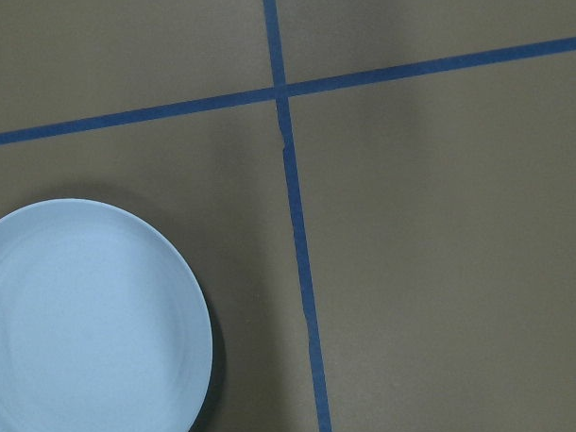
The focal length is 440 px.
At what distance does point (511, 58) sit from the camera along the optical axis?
339 mm

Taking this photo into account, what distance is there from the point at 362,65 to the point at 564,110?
0.520 feet

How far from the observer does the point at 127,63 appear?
0.363 m

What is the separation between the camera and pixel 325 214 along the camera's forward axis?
1.156 ft

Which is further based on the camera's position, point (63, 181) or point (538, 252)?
point (63, 181)

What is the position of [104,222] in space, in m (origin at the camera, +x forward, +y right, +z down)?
(0.355, -0.150, 0.005)

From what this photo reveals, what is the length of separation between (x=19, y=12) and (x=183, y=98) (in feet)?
0.538

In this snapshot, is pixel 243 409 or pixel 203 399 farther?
pixel 243 409

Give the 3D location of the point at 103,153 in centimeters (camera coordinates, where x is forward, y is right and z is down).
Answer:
(36.6, -15.6, -5.3)

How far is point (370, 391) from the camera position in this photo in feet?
1.152

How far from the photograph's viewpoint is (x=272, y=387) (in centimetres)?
35.8

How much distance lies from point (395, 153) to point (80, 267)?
27.6cm

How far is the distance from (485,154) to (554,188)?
58mm

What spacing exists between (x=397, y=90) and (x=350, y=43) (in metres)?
0.052

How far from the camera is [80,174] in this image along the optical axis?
1.210 ft

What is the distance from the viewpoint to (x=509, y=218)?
34.1 cm

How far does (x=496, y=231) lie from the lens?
1.122 ft

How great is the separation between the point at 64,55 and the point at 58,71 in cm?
1.5

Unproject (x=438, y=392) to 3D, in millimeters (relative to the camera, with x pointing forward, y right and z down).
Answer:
(347, 119, 140)

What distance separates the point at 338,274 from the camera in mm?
352

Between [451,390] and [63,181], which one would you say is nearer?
[451,390]
